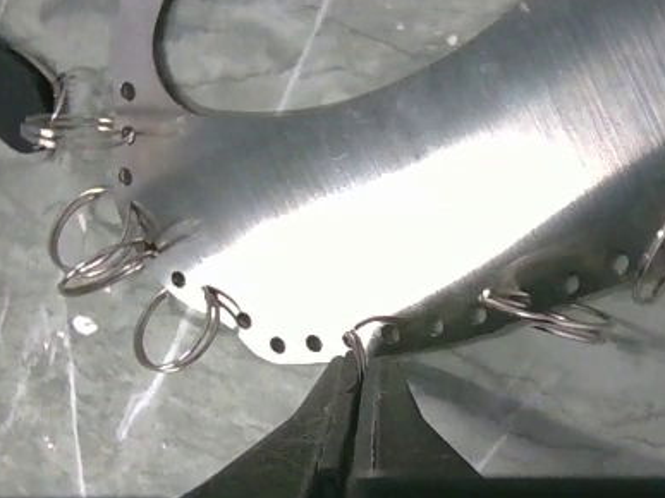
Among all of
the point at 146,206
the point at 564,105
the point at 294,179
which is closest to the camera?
the point at 564,105

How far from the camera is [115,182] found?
181mm

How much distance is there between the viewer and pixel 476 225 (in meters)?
0.137

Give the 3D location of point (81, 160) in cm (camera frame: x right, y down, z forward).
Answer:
(-6.0, -2.1, 18.6)

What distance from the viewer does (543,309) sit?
0.135 m

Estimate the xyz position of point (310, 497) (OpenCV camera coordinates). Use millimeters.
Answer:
(-2, 25, 76)

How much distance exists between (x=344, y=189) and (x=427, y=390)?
0.045 m

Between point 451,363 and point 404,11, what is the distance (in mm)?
68

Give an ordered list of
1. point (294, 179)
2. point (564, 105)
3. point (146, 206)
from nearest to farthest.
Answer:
1. point (564, 105)
2. point (294, 179)
3. point (146, 206)

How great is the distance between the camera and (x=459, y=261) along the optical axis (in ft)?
0.462

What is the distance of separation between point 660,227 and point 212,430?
0.119 m

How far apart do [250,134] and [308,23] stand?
1.04 inches

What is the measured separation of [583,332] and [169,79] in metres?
0.101

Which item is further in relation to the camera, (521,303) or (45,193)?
(45,193)

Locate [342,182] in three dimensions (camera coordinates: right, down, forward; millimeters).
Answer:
(2, -13, 150)

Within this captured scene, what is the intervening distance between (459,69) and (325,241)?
1.77 inches

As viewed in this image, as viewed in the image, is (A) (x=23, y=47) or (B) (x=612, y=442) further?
(A) (x=23, y=47)

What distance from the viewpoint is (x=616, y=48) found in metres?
0.118

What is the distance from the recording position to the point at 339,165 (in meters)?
0.149

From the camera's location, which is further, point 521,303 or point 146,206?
point 146,206

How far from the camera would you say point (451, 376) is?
15.0cm

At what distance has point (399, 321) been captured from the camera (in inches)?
5.95

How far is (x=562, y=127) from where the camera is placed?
12.5cm
